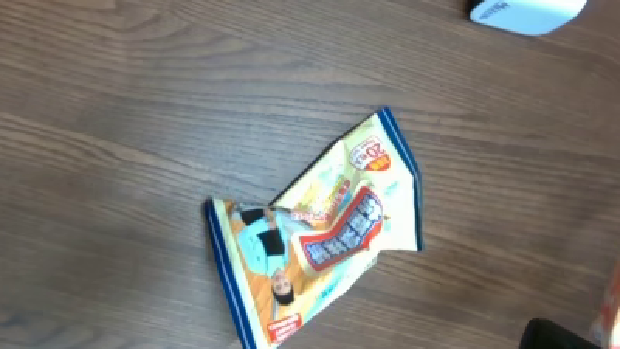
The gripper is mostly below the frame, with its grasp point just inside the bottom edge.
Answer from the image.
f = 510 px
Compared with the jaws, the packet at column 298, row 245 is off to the right.
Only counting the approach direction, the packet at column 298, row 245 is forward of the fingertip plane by 0.275 meters.
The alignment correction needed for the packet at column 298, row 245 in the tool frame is 0.045 meters right and 0.167 meters down.
